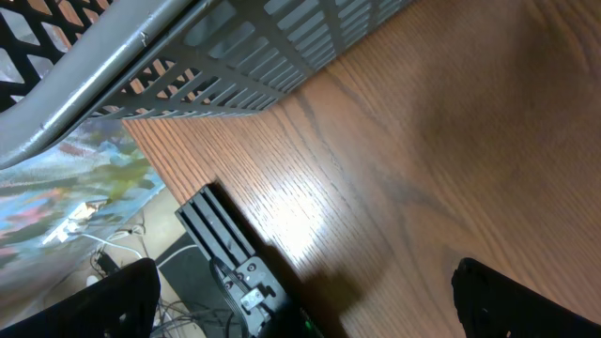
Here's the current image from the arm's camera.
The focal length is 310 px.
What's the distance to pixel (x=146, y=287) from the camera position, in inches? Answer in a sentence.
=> Seen from the camera, pixel (x=146, y=287) lies at a depth of 3.5 inches.
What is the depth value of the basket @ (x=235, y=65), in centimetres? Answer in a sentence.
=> From the lens, the basket @ (x=235, y=65) is about 17.5 centimetres away.
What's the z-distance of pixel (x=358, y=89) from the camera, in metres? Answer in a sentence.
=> The estimated depth of pixel (x=358, y=89) from the camera is 0.341 metres.
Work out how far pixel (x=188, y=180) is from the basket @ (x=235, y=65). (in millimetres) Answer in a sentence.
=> distance from pixel (x=188, y=180) to the basket @ (x=235, y=65) is roughly 255 millimetres
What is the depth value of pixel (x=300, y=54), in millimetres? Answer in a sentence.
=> Pixel (x=300, y=54) appears at a camera distance of 232 millimetres.
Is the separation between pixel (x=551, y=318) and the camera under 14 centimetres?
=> yes
